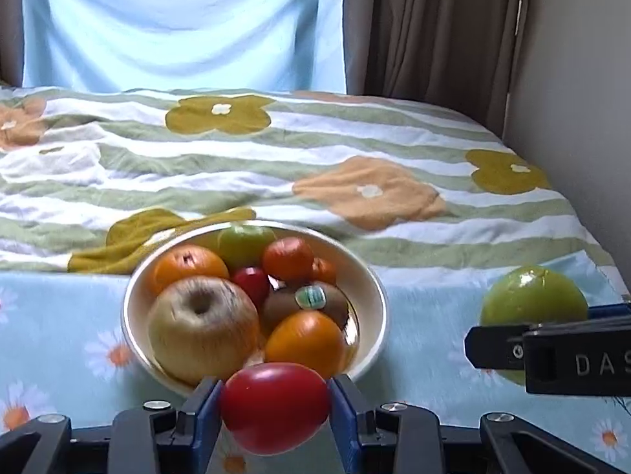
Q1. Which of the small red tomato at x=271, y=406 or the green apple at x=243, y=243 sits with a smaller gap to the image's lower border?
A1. the small red tomato

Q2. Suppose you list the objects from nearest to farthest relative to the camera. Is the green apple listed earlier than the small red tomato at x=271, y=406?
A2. no

